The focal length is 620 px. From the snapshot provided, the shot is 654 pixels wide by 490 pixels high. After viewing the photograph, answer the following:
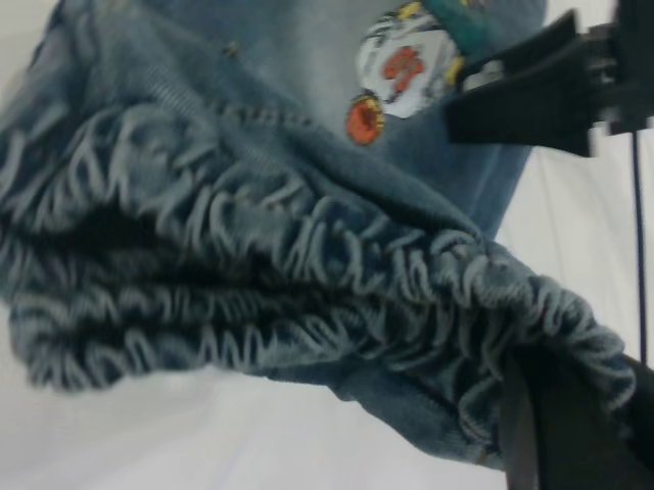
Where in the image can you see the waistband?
(308, 256)

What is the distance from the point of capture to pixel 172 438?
0.336 metres

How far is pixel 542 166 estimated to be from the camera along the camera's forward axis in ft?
1.636

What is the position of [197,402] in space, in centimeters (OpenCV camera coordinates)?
(-7.5, 8.3, 34.5)

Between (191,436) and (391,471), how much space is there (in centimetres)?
13.9

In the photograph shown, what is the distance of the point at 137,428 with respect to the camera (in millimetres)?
327

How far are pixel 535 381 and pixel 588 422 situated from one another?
0.014m

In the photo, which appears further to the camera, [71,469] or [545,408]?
[71,469]

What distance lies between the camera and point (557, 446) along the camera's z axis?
90mm

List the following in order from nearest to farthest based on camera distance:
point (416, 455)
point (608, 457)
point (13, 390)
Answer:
point (608, 457) < point (13, 390) < point (416, 455)

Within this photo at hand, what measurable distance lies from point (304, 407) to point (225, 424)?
0.050 meters

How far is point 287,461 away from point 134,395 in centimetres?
10.0

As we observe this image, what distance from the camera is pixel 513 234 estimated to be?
1.561 ft

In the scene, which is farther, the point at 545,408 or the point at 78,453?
the point at 78,453

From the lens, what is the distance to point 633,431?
0.096 metres

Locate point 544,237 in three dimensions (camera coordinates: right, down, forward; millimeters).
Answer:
(165, -12, 494)

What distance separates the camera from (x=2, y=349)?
0.979 ft

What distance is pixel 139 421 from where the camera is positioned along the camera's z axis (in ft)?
1.076
